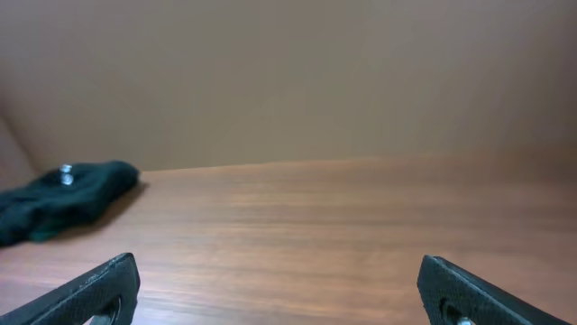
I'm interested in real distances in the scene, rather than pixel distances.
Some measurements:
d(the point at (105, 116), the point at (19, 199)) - 25.6 centimeters
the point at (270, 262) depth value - 37.9 centimeters
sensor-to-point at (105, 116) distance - 73.9 centimeters
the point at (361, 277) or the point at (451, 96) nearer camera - the point at (361, 277)
